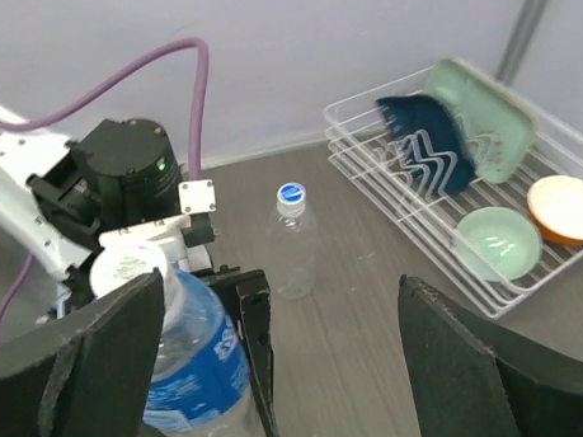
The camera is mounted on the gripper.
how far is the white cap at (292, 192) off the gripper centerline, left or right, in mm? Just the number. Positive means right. +7
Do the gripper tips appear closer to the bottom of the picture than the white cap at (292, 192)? yes
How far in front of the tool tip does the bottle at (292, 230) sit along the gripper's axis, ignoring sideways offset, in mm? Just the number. 284
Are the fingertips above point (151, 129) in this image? no
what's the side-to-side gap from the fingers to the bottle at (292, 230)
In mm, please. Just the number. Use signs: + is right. +7
